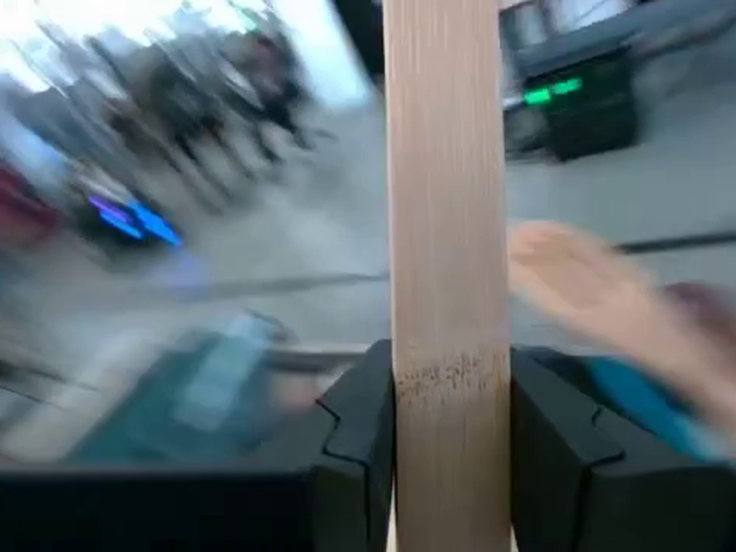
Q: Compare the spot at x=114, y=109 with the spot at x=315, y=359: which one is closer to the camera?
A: the spot at x=315, y=359
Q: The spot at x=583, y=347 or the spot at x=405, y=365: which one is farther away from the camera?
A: the spot at x=583, y=347
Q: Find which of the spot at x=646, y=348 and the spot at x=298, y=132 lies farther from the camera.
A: the spot at x=298, y=132
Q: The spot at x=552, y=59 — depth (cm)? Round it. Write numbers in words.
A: two hundred forty-four centimetres
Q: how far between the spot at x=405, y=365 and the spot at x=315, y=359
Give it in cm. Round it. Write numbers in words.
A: forty-six centimetres
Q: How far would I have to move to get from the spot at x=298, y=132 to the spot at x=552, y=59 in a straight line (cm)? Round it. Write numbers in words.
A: two hundred ninety-four centimetres
